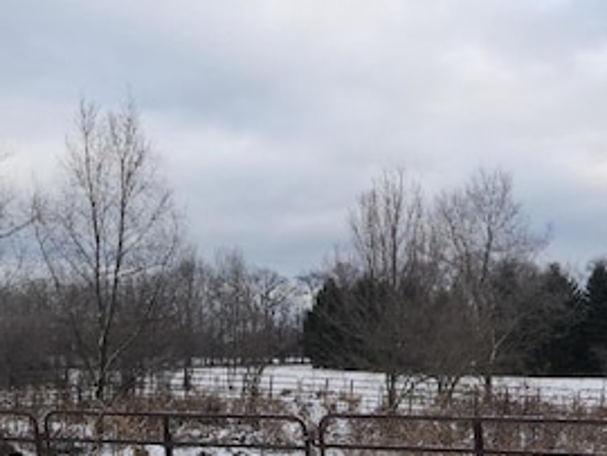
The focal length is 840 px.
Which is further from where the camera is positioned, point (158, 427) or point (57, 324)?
point (57, 324)

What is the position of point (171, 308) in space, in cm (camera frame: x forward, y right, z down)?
(2835, -439, 278)

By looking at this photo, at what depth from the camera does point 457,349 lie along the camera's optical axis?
28.1 m

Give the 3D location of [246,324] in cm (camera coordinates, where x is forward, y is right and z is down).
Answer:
(6353, -428, 745)

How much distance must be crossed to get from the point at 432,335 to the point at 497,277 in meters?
11.0

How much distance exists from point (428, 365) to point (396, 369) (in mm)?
1510

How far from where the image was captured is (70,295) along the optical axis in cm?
2486

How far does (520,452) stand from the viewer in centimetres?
758

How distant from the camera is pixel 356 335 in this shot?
33100 millimetres

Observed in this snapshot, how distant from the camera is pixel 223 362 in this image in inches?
2584

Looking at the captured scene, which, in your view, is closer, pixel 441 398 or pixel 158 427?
pixel 158 427

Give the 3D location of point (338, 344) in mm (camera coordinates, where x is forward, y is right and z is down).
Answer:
(42827, 1841, 6101)

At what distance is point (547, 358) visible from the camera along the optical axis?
61.9 meters

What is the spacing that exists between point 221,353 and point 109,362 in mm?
46430

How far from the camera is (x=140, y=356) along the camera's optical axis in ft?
96.6

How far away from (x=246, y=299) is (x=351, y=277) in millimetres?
32640

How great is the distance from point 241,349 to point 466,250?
27139 millimetres

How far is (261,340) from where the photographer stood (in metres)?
54.9

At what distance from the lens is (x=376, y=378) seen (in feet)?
141

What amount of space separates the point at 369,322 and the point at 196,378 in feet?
66.2
